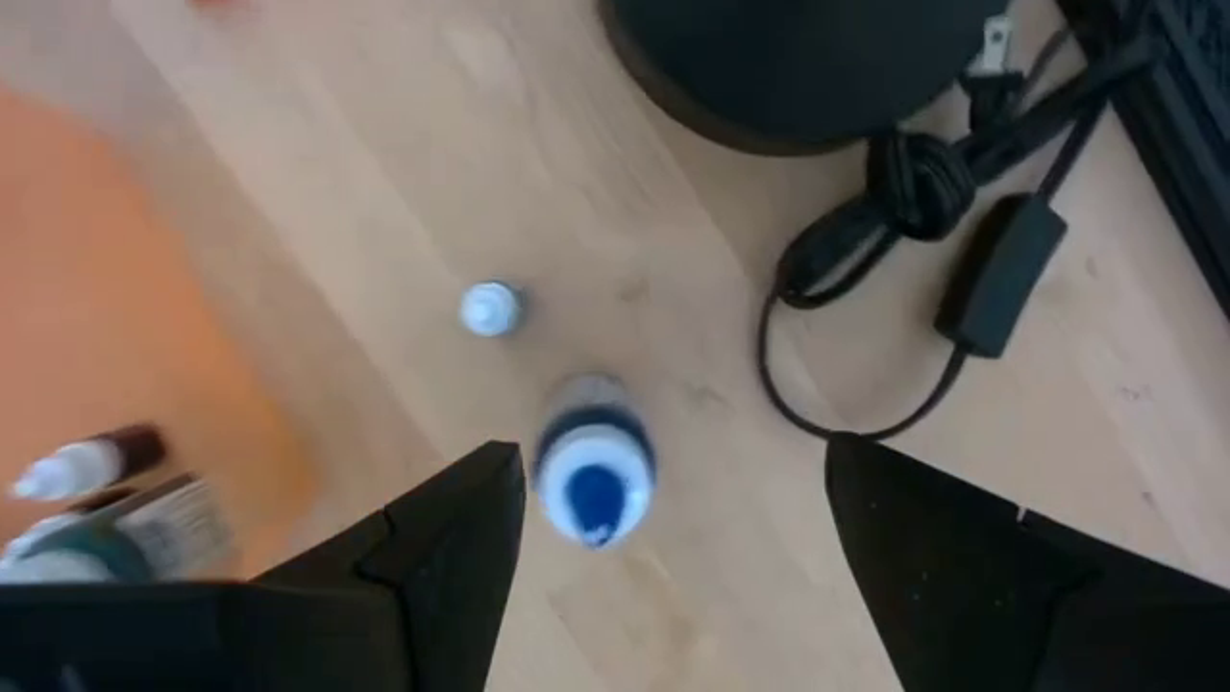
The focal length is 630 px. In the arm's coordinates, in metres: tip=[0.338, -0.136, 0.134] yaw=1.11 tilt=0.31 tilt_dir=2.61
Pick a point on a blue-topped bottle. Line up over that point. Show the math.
Blue-topped bottle: pixel (590, 479)
Spot straight below the gripper: (634, 376)
Offset right in the picture ≈ -0.016 m
Offset up in the picture ≈ -0.018 m
Picture right, in the arm's axes = (cos(yaw), sin(yaw)) = (cos(1.11), sin(1.11)) = (0.445, 0.896)
Picture up, in the arm's axes = (-sin(yaw), cos(yaw)) = (-0.896, 0.445)
Move = offset right × picture right + offset up × picture up = -0.016 × (0.445, 0.896) + (-0.018) × (-0.896, 0.445) = (0.009, -0.022) m
New position = tip + move = (0.338, -0.136) + (0.009, -0.022) = (0.347, -0.158) m
Distance to move = √(0.009² + (-0.022)²) = 0.024 m
Lined up before moving (within 0.02 m)? 0.024 ≥ 0.02, so no
